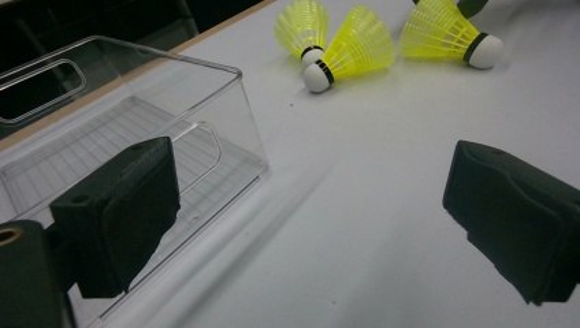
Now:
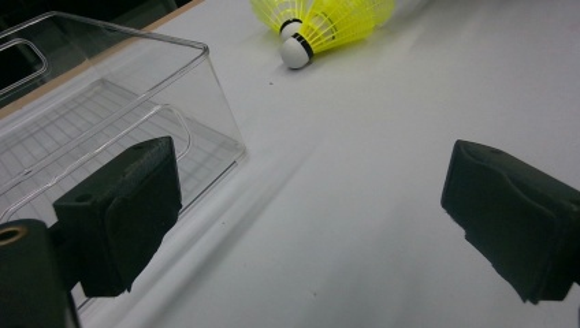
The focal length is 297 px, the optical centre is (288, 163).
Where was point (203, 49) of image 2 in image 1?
[237, 74]
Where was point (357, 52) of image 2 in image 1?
[374, 78]
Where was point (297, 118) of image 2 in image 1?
[317, 138]
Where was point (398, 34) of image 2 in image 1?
[414, 62]
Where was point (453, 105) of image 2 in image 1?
[467, 130]
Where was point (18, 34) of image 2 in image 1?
[63, 55]
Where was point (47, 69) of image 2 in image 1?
[85, 86]
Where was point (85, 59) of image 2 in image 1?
[117, 77]
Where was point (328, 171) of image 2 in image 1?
[347, 189]
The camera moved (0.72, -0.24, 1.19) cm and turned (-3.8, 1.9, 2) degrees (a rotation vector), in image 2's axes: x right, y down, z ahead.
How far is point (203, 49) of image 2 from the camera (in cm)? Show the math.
Same point in image 1: (237, 74)
Lens distortion: small
With the camera's turn undone = (237, 74) rotated by (3.8, -1.9, -2) degrees = (222, 53)
Shift in x = 222 - 203 = 19 px
Pixels from centre = 222 - 288 = -66 px
Depth = (focal length · move right - pixels from centre · move ahead) / shift = (297 · 0.72 - (-66) · 1.19) / 19 = (213.84 - (-78.54)) / 19 = 292.38 / 19 = 15.4 cm
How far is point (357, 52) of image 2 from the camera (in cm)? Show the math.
Same point in image 1: (374, 78)
Lens distortion: small
With the camera's turn undone = (374, 78) rotated by (3.8, -1.9, -2) degrees = (362, 54)
Shift in x = 362 - 357 = 5 px, too small to triangulate
Depth ≈ 27.5 cm
